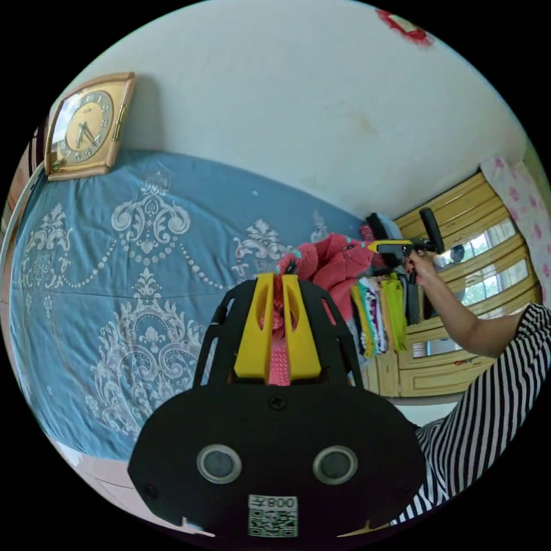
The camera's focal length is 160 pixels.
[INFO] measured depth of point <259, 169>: 0.64 m
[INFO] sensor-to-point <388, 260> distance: 0.89 m
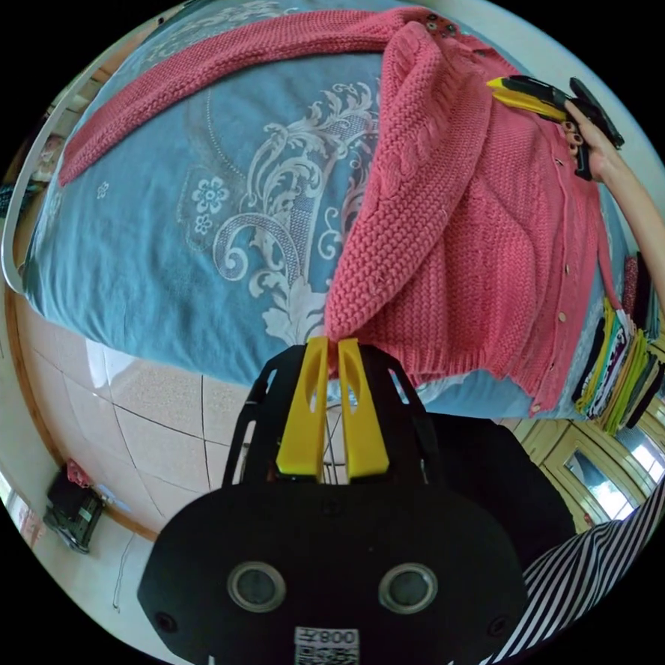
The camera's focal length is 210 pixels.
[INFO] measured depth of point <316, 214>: 0.18 m
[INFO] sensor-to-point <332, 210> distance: 0.18 m
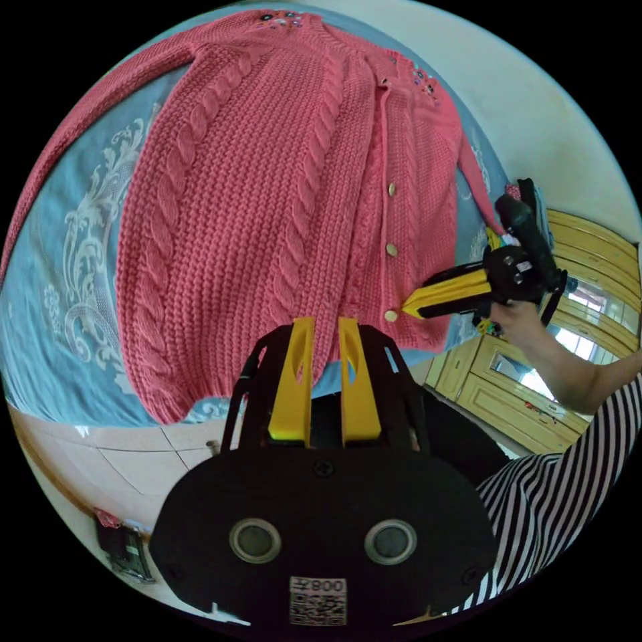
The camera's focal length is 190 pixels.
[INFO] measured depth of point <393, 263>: 0.22 m
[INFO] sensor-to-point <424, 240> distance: 0.23 m
